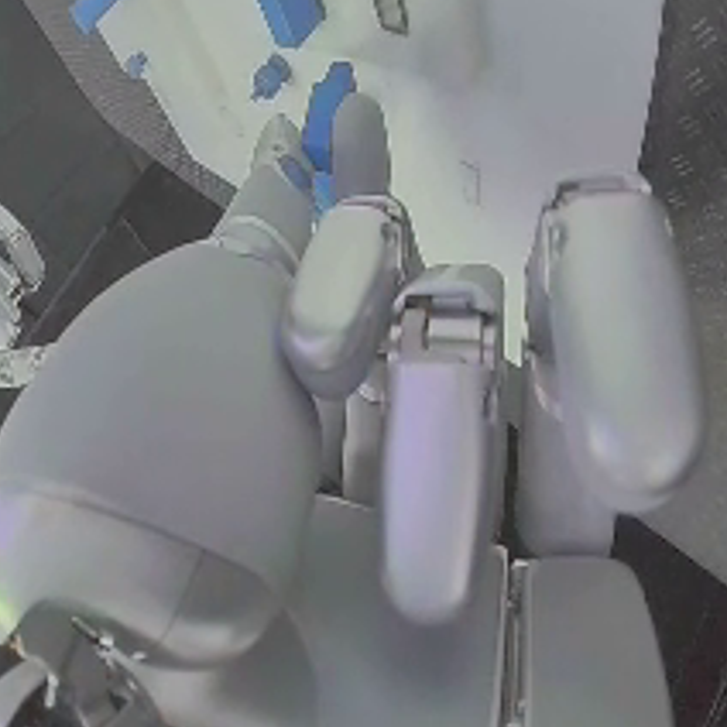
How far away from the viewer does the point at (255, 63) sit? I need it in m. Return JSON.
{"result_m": 0.22}
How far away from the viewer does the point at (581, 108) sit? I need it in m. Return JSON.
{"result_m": 0.12}
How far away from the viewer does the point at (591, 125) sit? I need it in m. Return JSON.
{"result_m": 0.13}
